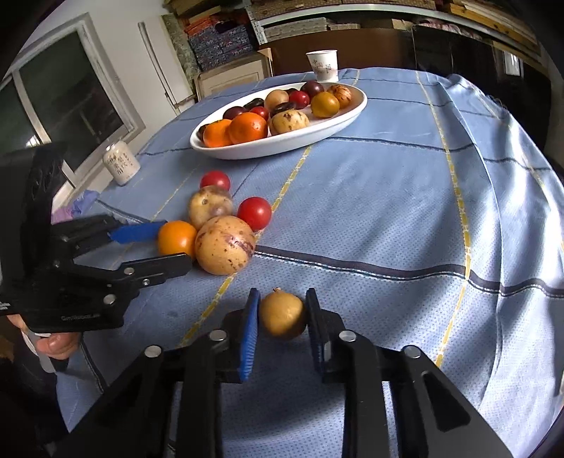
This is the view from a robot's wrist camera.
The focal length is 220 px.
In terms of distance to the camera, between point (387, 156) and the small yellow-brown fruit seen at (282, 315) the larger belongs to point (387, 156).
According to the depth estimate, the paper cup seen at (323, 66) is 37 centimetres from the camera.
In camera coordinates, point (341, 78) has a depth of 41 centimetres.
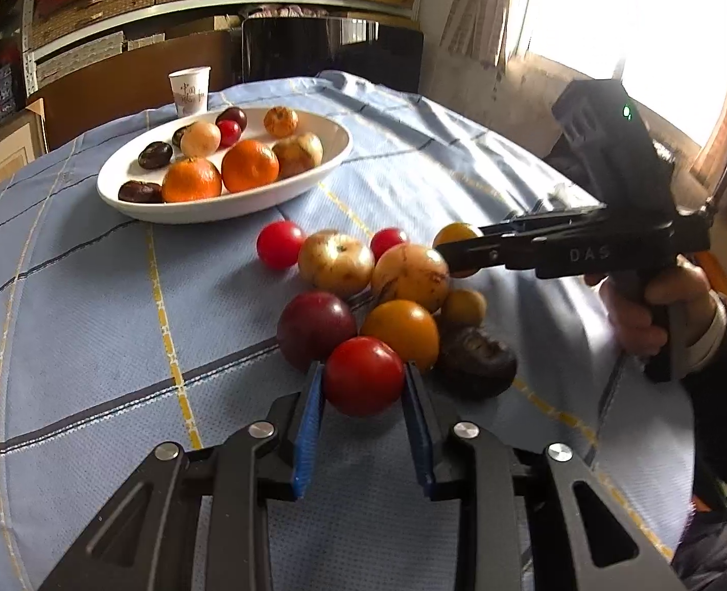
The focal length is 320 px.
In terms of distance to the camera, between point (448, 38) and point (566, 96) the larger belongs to point (448, 38).
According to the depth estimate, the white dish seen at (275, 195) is 21 centimetres from the camera.
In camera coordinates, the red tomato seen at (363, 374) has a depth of 10 centimetres.
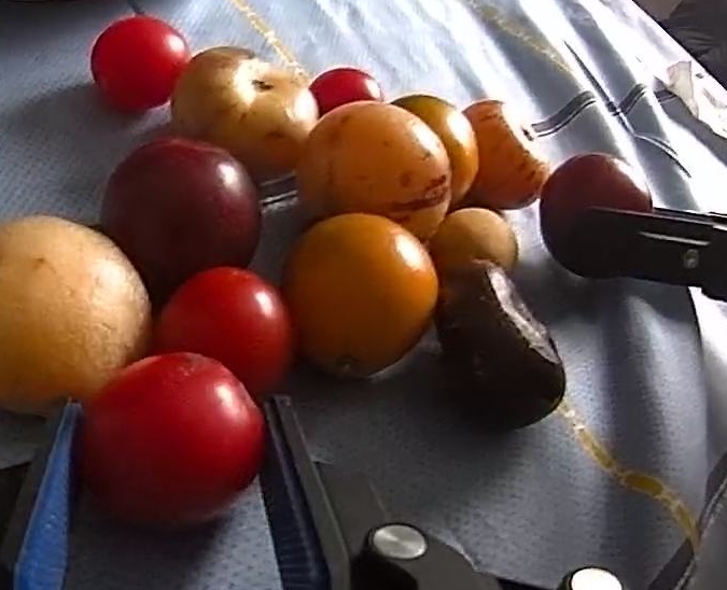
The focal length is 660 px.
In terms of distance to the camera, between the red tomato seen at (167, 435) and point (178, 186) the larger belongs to point (178, 186).
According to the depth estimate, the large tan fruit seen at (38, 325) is 11 centimetres from the camera.
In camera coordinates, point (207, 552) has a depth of 12 centimetres.
